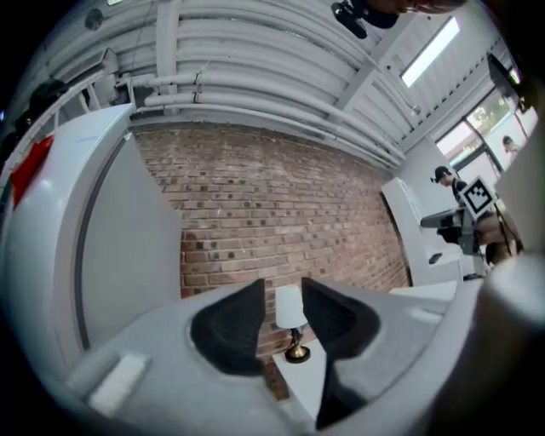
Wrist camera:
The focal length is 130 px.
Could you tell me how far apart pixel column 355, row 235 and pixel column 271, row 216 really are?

749 mm.

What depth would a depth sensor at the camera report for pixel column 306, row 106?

1228 mm.

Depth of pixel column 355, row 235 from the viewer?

997 mm.

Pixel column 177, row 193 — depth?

658 mm.

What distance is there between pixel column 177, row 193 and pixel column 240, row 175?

423 mm.

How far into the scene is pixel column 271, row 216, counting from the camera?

806 mm.

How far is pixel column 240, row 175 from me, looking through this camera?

853 mm.

